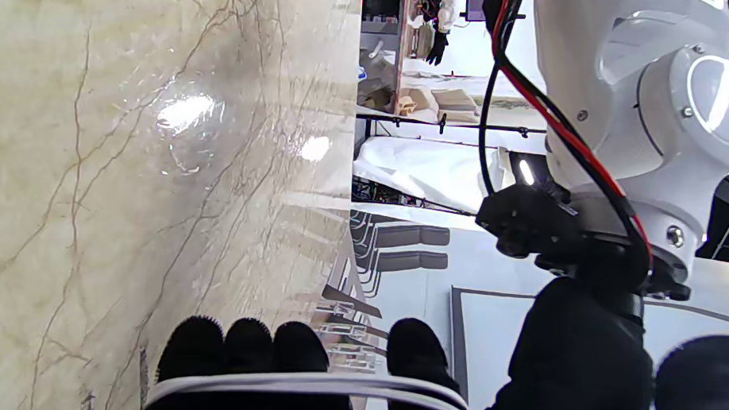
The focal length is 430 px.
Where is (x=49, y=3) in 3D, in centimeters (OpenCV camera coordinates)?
(-14.0, -9.0, 18.2)

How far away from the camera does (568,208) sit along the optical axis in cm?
25.3

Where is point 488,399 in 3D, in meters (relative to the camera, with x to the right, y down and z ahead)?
(0.223, 0.353, 0.799)

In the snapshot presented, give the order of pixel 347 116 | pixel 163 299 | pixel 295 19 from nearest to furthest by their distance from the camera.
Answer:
1. pixel 163 299
2. pixel 295 19
3. pixel 347 116

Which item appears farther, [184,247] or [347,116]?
[347,116]

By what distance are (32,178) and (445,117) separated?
2.127 metres

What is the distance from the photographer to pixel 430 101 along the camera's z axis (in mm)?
2560

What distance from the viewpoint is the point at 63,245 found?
0.204 m

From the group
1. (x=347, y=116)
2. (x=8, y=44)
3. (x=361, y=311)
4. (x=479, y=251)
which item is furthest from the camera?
(x=479, y=251)

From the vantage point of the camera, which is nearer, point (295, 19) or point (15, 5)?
point (15, 5)

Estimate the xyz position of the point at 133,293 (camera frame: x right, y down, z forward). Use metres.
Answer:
(-0.149, 0.057, 0.265)

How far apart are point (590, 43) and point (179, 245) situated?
0.309m

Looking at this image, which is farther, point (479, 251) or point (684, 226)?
point (479, 251)

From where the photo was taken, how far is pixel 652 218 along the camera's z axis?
0.788ft

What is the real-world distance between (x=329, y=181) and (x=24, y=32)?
0.674m

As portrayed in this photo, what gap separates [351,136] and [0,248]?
0.883 meters

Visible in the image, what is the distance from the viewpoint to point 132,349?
271mm

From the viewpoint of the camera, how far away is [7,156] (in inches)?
6.66

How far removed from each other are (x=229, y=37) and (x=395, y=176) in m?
4.039

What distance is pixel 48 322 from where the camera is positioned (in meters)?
0.200

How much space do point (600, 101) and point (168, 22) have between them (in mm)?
272

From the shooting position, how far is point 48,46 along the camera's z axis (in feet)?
0.600

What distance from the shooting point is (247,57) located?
0.394m
